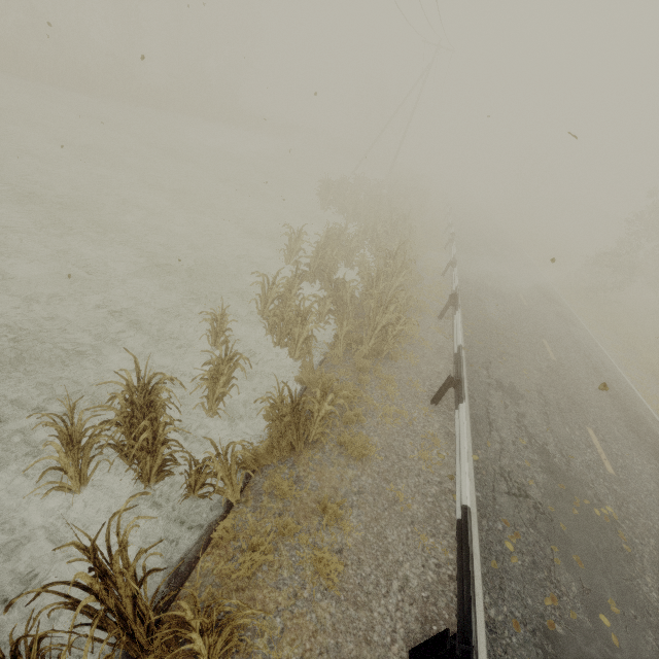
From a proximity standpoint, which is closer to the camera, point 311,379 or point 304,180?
point 311,379

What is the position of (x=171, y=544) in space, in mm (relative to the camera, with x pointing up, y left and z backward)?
(-2985, 2198, -4582)

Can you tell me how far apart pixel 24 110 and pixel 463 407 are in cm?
2536

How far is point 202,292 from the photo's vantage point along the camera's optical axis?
385 inches

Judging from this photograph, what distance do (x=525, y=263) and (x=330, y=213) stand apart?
15.6m

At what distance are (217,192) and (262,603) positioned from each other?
1800 centimetres

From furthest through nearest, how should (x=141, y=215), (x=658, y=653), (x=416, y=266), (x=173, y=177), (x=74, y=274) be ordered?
(x=173, y=177) > (x=416, y=266) > (x=141, y=215) > (x=74, y=274) > (x=658, y=653)

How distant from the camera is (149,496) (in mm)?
5004

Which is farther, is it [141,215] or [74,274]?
[141,215]

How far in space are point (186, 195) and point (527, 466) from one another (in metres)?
16.9

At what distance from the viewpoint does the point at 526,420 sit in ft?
27.9

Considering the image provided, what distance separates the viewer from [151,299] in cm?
877

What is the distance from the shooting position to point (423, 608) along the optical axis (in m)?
4.56

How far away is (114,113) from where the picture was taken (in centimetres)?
2294

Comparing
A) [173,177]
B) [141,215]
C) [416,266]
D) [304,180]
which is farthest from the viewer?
[304,180]

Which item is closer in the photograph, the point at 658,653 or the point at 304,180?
the point at 658,653

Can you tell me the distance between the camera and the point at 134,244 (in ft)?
35.1

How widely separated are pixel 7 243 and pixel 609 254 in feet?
98.4

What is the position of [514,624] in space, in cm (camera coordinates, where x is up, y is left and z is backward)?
(-410, -257, -457)

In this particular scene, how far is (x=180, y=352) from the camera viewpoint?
7582mm

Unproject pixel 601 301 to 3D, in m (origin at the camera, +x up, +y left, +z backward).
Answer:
(1.96, -18.88, -22.84)

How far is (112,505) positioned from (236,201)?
51.9 feet
